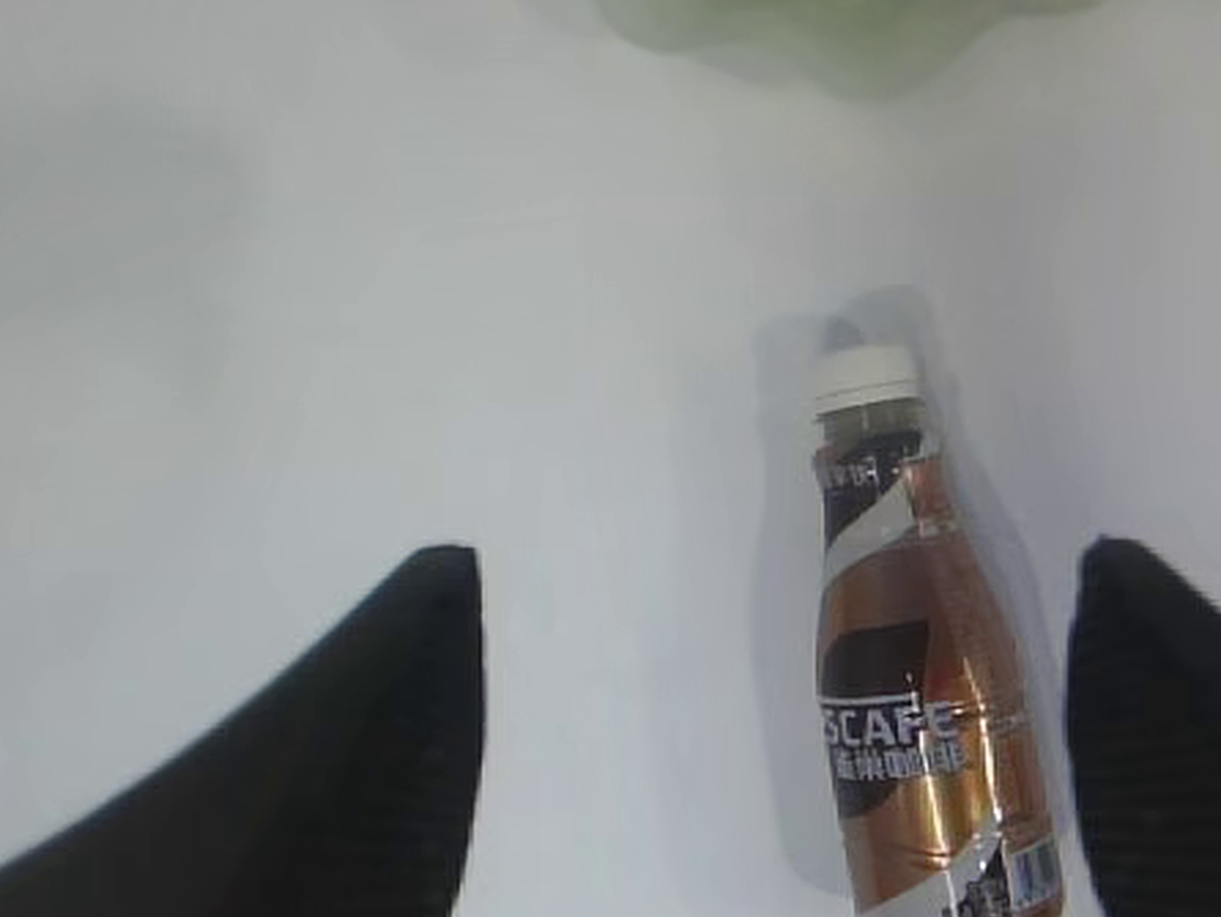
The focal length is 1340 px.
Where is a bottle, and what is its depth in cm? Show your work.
Position in the image: (929, 737)
Opposite edges: (817, 672), (1010, 636)
Size in the image = sqrt((1010 - 817)^2 + (672 - 636)^2) = 196 px
Physical size ≈ 5.6 cm
Distance from the camera = focal length * physical size / size in the image = 1340 * 5.6 / 196 = 38.3 cm
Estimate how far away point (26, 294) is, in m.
0.43
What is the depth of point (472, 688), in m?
0.12
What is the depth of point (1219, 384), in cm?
42.7
